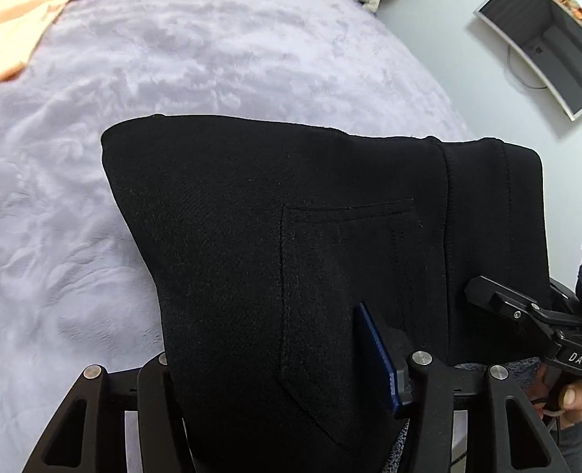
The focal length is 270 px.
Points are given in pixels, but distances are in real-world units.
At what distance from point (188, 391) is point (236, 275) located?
43 millimetres

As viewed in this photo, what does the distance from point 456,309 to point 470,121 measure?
1473 mm

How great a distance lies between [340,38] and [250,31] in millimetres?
231

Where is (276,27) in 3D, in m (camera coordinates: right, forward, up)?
(-0.026, 0.348, 0.343)

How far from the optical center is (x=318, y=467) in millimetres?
74

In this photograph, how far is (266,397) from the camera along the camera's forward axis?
0.258 ft

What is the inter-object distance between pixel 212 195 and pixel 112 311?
4.27 inches

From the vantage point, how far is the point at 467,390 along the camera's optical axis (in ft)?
0.206

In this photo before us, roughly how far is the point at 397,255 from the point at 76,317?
191mm

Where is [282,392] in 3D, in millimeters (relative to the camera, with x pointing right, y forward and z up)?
(-3, 81, -53)

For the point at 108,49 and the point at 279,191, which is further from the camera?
the point at 108,49

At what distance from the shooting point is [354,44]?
45.0 centimetres

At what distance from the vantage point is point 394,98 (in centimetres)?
39.1

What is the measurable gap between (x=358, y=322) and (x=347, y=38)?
1.906ft

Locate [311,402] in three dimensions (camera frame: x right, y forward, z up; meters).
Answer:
(0.007, 0.084, -0.060)

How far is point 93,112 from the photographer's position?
18.1 centimetres

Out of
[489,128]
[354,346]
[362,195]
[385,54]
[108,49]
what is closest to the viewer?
[354,346]

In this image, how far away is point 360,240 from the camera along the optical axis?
0.120 meters

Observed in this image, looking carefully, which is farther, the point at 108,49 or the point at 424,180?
the point at 108,49

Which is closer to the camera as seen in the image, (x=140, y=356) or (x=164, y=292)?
(x=164, y=292)

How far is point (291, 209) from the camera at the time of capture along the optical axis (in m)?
0.111

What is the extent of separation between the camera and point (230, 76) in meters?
0.261

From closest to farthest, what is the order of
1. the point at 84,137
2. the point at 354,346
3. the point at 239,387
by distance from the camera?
1. the point at 239,387
2. the point at 354,346
3. the point at 84,137
